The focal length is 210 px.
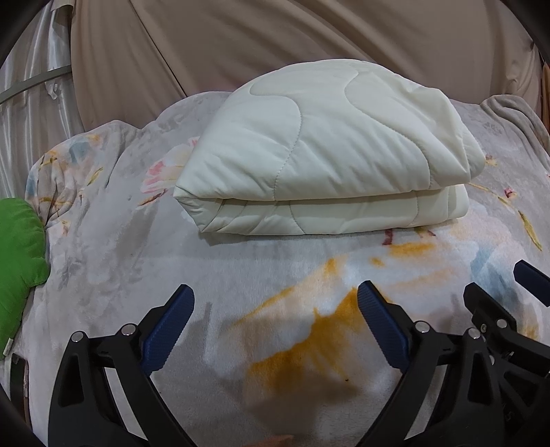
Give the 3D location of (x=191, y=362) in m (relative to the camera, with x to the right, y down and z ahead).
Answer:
(-0.057, 0.096, 0.117)

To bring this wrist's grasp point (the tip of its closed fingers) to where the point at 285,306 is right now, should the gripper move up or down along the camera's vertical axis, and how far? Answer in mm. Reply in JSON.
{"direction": "down", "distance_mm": 24}

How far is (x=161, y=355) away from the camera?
0.07m

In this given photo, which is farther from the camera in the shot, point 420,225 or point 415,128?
point 420,225

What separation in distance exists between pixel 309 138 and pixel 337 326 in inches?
4.99

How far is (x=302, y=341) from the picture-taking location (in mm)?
123

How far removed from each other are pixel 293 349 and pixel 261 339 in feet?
0.07

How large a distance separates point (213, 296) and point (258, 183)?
0.307 feet

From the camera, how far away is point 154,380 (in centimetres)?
10.4

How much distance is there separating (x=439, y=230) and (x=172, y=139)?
0.49 metres

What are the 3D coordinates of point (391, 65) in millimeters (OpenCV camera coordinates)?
(293, -401, 364)

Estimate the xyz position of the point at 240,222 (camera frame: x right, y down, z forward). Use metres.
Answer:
(-0.029, -0.001, 0.178)

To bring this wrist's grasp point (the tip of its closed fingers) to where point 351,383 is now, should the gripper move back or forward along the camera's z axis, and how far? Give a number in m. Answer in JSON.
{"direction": "back", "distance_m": 0.035}

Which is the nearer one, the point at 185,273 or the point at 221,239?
the point at 185,273

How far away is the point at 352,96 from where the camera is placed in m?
0.14

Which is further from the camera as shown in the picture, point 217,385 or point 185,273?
point 185,273

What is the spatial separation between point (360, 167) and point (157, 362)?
0.15 meters

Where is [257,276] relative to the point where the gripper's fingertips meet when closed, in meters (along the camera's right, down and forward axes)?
(-0.014, 0.007, 0.037)

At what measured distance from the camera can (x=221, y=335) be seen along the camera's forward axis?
0.433 feet

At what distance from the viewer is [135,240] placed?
22.0 centimetres

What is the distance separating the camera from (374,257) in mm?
161

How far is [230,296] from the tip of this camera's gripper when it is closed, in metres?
0.05

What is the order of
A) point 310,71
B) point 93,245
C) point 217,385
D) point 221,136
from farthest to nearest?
point 93,245 > point 310,71 > point 221,136 > point 217,385

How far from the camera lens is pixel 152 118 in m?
0.52

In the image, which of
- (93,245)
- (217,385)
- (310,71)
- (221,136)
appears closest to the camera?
(217,385)

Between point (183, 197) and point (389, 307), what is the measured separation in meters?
0.16

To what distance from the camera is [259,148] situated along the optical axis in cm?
14.1
